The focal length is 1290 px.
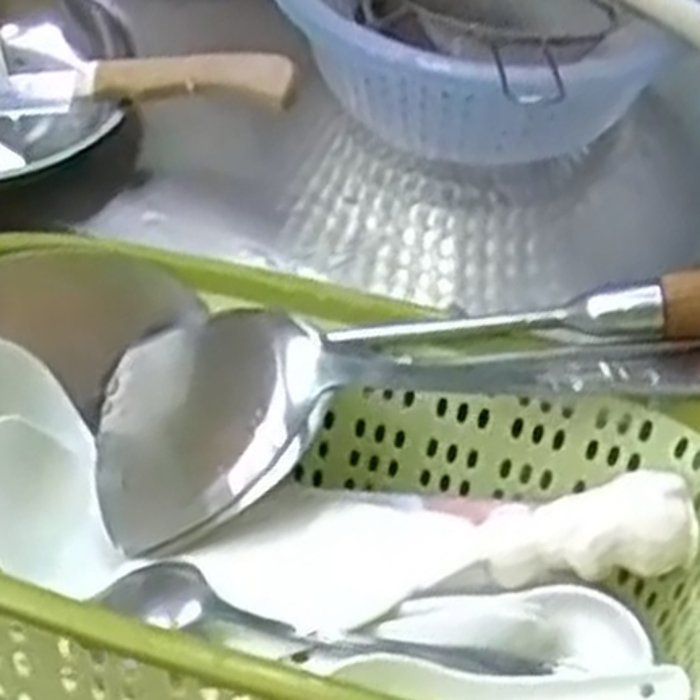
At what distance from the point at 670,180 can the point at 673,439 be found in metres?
0.164

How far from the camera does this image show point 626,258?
1.901 feet

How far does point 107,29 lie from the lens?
1.976 feet

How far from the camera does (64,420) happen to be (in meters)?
0.499

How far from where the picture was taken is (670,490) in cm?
46.0

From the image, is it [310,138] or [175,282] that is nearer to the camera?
[175,282]

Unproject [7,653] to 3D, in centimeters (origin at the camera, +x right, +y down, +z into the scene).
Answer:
(-9.0, 8.0, 33.9)

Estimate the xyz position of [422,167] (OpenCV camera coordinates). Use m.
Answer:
(0.033, -0.085, 0.598)

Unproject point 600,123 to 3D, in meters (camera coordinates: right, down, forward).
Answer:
(0.117, -0.105, 0.602)

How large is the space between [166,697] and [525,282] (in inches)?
11.68

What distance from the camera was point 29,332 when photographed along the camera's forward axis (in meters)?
0.559

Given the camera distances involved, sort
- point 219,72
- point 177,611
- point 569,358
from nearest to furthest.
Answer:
1. point 177,611
2. point 569,358
3. point 219,72

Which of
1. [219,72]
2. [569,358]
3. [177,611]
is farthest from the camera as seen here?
[219,72]

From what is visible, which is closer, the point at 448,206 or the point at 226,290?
the point at 226,290

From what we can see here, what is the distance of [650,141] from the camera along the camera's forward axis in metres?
0.622

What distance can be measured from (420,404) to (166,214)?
0.150 m

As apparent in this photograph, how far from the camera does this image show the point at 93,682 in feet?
1.101

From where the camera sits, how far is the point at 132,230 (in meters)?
0.571

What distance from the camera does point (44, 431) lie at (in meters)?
0.485

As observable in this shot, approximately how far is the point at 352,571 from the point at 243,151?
0.754 feet

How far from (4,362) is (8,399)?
1.4cm

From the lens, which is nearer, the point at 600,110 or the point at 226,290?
the point at 226,290

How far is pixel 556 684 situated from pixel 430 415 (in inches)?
5.13
